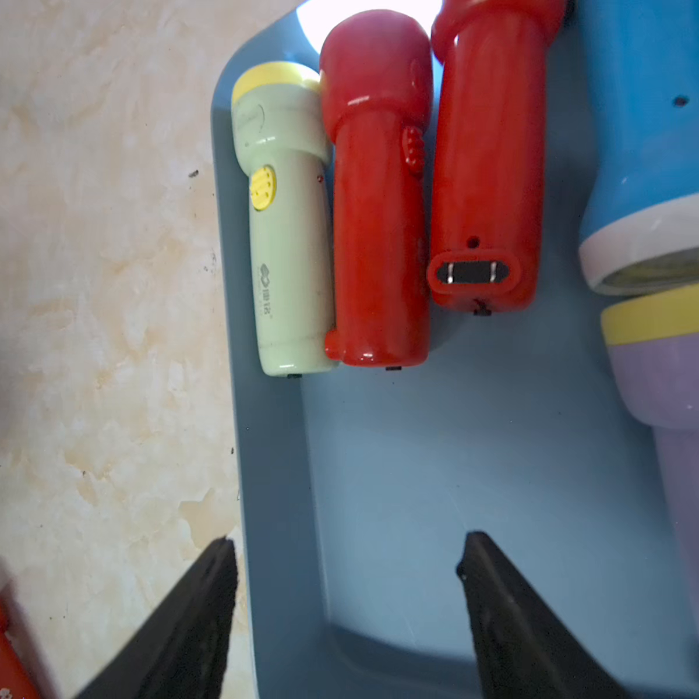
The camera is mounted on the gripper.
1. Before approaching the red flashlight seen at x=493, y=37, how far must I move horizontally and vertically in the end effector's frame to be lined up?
Right 0.047 m, up 0.113 m
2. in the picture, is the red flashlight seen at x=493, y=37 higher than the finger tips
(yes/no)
Yes
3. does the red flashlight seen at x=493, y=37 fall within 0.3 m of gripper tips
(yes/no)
Yes
